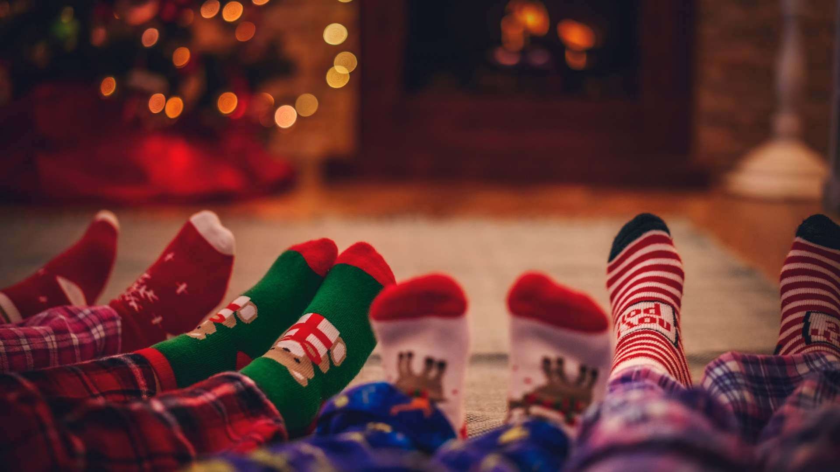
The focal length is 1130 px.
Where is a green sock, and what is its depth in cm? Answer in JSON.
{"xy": [244, 319], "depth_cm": 107.1}
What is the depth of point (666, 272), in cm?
117.3
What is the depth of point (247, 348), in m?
1.070
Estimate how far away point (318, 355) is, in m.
1.015
